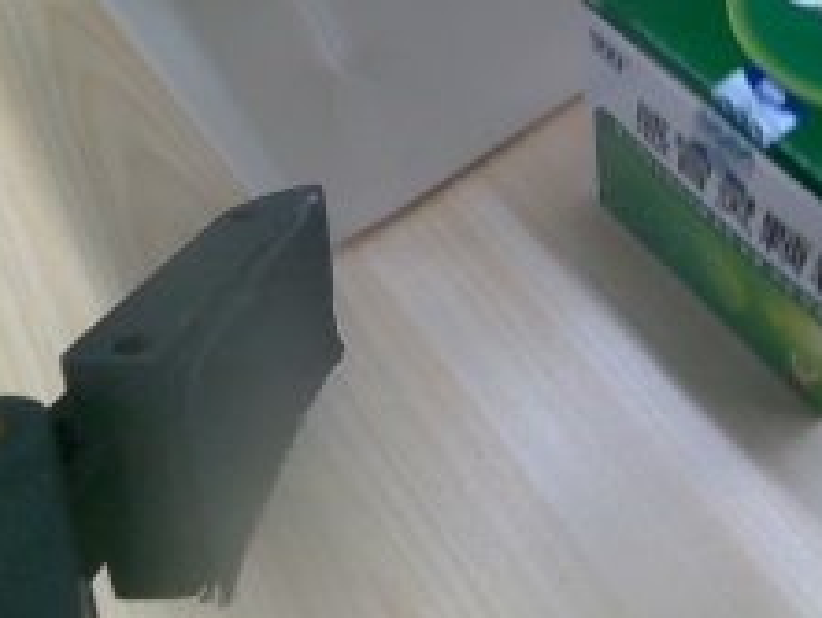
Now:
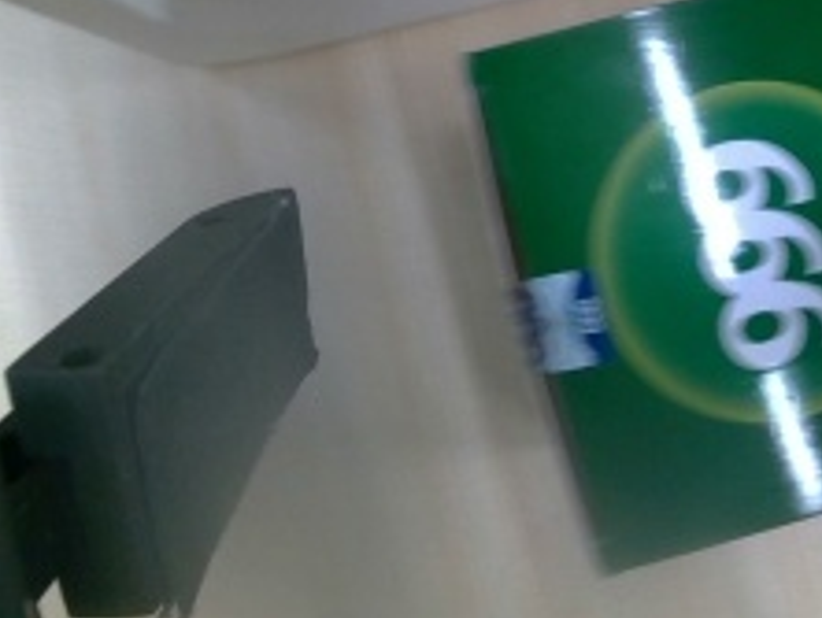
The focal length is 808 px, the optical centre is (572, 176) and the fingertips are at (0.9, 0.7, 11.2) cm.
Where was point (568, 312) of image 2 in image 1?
[754, 94]
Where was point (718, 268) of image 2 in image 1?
out of view
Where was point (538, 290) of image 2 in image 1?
[722, 93]
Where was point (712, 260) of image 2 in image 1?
out of view
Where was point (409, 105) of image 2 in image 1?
[522, 212]
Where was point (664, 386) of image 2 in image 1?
out of view
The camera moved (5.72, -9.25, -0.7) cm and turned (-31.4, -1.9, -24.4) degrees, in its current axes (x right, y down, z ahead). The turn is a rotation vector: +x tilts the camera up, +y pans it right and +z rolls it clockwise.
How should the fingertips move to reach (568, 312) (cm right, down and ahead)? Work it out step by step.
Same point in image 1: (754, 94)
Lens distortion: small
Without the rotation = (754, 94) rotated by (31.4, 1.9, 24.4) degrees = (953, -302)
Disparity in y = -302 − 312 = -614 px
Pixels from centre = -302 − 176 = -478 px
Depth = (focal length × move down − pixels from centre × move ahead) ÷ disparity = (808 × (-9.25) − (-478) × (-0.7)) ÷ (-614) = (-7474 − 334.6) ÷ (-614) = -7808.6 ÷ (-614) = 12.7 cm
Right of the camera = (x − centre x) × depth ÷ focal length = (568 − 572) × 12.7 ÷ 808 = -0.1 cm
Down from the camera = (y − centre y) × depth ÷ focal length = (312 − 176) × 12.7 ÷ 808 = 2.1 cm
Offset = (right, down, depth) − fingertips = (-0.1, 2.1, 12.7) − (0.9, 0.7, 11.2) = (-1.0, 1.4, 1.5) cm
Is that point where the fingertips would close? no
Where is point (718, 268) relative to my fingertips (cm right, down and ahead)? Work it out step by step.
Same point in image 1: out of view, so can't triangulate
Estimated depth ≈ 12.8 cm
Right of the camera = (x − centre x) × depth ÷ focal length = (718 − 572) × 12.8 ÷ 808 = 2.3 cm
Down from the camera = (y − centre y) × depth ÷ focal length = (268 − 176) × 12.8 ÷ 808 = 1.5 cm
Offset = (right, down, depth) − fingertips = (2.3, 1.5, 12.8) − (0.9, 0.7, 11.2) = (1.4, 0.8, 1.6) cm
Is that point where the fingertips would close? maybe
